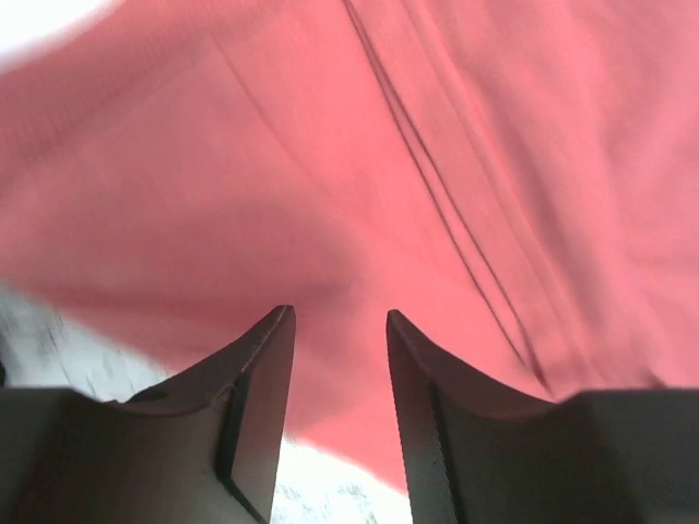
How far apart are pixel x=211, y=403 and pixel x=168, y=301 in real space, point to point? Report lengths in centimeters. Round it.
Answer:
11 cm
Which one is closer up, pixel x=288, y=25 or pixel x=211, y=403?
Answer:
Pixel x=211, y=403
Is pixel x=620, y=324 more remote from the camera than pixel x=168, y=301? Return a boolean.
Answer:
True
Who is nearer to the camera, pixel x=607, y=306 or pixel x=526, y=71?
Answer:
Pixel x=526, y=71
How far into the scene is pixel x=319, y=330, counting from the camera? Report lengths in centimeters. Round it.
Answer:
18 cm
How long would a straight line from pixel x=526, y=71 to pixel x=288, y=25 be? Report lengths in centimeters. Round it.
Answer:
9 cm
